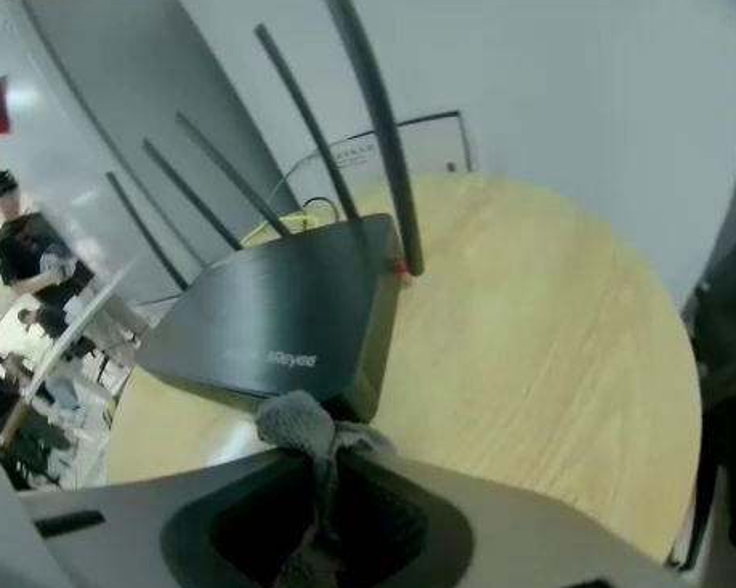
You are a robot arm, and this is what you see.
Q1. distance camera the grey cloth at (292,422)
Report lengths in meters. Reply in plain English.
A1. The grey cloth at (292,422) is at a depth of 0.092 meters.

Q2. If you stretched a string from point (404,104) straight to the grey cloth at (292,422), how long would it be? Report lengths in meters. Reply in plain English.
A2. distance from point (404,104) to the grey cloth at (292,422) is roughly 0.474 meters

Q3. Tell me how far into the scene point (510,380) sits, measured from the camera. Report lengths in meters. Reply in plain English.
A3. Judging by eye, point (510,380) is 0.123 meters from the camera.

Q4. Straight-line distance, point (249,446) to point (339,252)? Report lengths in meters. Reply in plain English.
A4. Straight-line distance, point (249,446) to point (339,252): 0.155 meters.

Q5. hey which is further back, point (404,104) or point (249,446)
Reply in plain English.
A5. Between point (404,104) and point (249,446), the object deeper in the scene is point (404,104).

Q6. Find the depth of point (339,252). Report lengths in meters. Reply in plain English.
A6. In camera coordinates, point (339,252) has a depth of 0.185 meters.

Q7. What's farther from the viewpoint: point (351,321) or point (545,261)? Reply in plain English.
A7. Of point (351,321) and point (545,261), the more remote from the camera is point (545,261).

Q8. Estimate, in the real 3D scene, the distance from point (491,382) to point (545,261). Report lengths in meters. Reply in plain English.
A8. The estimated distance from point (545,261) to point (491,382) is 0.117 meters.

